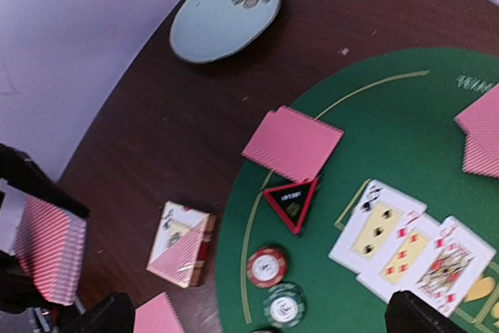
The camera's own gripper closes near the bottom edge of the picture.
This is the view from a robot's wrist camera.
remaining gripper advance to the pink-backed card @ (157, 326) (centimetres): 16.2
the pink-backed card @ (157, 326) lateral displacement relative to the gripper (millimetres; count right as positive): -128
